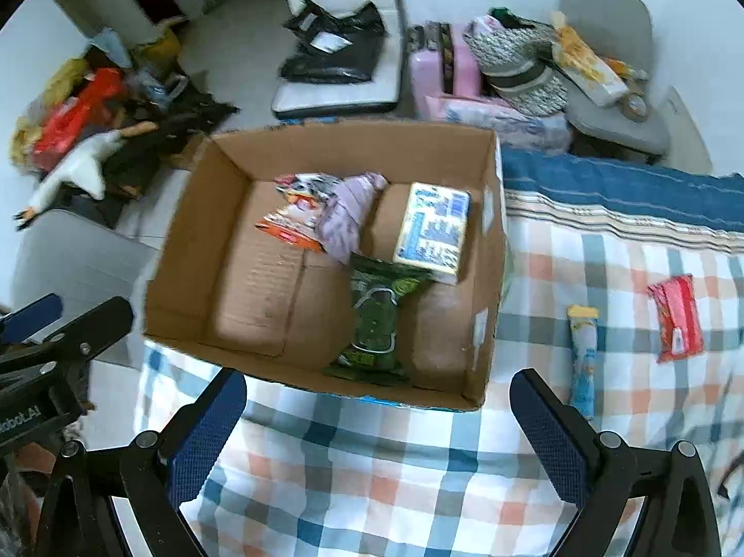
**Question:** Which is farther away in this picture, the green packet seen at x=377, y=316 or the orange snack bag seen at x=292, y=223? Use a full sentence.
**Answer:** Between the green packet seen at x=377, y=316 and the orange snack bag seen at x=292, y=223, the greater distance from the camera belongs to the orange snack bag.

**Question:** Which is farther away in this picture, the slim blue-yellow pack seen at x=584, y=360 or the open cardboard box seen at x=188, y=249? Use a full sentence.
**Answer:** Between the slim blue-yellow pack seen at x=584, y=360 and the open cardboard box seen at x=188, y=249, the greater distance from the camera belongs to the open cardboard box.

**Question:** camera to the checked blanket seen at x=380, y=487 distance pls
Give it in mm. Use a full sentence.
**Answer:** The camera is separated from the checked blanket seen at x=380, y=487 by 288 mm.

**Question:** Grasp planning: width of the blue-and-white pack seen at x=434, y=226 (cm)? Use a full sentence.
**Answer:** The real width of the blue-and-white pack seen at x=434, y=226 is roughly 6.6 cm.

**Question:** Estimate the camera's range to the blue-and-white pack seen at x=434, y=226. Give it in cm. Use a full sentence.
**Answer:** The blue-and-white pack seen at x=434, y=226 sits 31.1 cm from the camera.

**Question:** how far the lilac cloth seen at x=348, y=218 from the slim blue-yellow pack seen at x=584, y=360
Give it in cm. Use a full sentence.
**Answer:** The slim blue-yellow pack seen at x=584, y=360 lies at a distance from the lilac cloth seen at x=348, y=218 of about 29.9 cm.

